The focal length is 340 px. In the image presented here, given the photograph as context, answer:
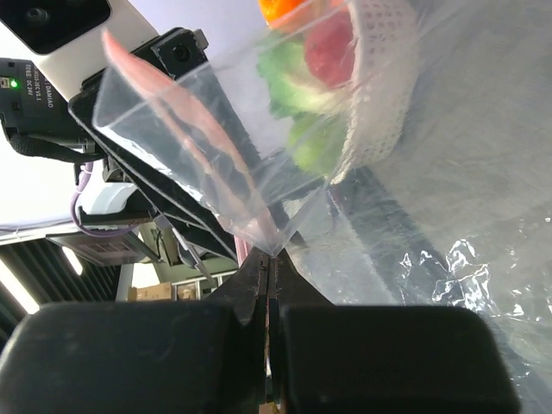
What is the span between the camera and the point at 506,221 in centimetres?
28.6

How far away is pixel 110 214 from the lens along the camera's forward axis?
49.6 cm

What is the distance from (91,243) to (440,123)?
960 millimetres

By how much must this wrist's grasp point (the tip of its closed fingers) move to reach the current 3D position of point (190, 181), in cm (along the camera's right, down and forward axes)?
(-4.0, -3.0, 1.7)

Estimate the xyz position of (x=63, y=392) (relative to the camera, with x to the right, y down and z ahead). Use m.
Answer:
(-0.019, 0.016, 0.030)

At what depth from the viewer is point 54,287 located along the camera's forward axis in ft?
8.954

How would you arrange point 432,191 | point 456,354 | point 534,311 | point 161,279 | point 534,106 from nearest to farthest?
point 456,354 < point 534,106 < point 534,311 < point 432,191 < point 161,279

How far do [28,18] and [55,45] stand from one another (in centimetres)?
1.4

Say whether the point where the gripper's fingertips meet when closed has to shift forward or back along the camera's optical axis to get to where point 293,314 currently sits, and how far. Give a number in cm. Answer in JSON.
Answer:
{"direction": "back", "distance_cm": 11.0}

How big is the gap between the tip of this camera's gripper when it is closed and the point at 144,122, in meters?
0.084

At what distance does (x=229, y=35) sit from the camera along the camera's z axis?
768 mm

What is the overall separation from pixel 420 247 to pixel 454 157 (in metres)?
0.119

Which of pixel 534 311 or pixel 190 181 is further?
pixel 534 311

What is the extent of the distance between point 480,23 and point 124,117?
0.292m

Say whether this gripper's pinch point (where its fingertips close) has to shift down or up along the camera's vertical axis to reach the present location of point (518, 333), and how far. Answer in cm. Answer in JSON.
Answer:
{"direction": "down", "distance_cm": 9.2}

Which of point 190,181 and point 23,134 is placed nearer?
point 190,181

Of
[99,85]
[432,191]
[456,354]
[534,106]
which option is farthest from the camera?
[432,191]

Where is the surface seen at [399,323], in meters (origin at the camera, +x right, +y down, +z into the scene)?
(0.012, 0.012, 0.034)

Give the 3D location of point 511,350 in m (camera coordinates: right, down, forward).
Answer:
(0.211, 0.129, 0.300)

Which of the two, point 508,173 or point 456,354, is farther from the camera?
point 508,173

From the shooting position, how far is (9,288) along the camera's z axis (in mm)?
2331

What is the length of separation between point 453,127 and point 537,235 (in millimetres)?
126

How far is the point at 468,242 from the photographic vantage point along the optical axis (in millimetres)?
333

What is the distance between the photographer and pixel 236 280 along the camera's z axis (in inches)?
3.78

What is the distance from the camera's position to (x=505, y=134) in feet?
0.896

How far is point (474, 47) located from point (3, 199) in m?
0.999

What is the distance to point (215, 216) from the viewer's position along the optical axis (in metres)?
0.179
